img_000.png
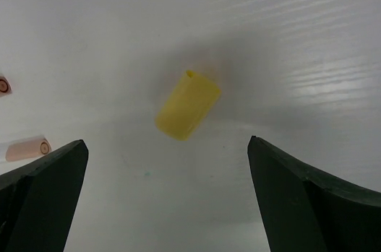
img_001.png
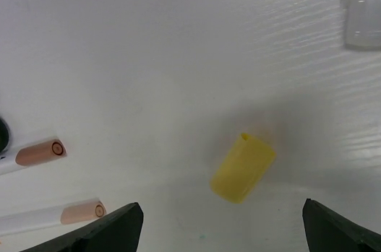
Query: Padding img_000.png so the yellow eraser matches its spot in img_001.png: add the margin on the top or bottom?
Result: top
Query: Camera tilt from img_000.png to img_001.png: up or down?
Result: up
